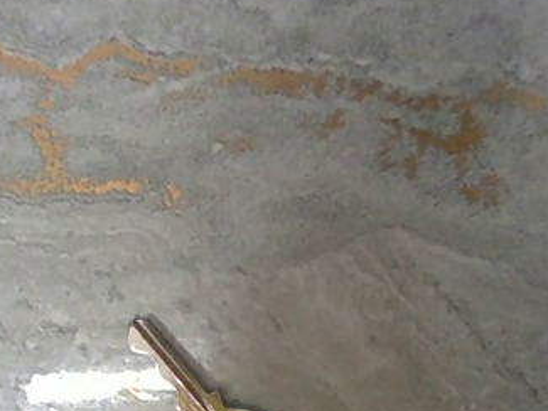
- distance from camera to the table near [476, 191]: 78 mm
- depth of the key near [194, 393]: 90 mm
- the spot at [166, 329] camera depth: 89 mm
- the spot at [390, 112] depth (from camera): 77 mm
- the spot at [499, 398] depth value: 83 mm
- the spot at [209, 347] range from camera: 88 mm
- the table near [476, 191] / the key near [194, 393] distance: 46 mm
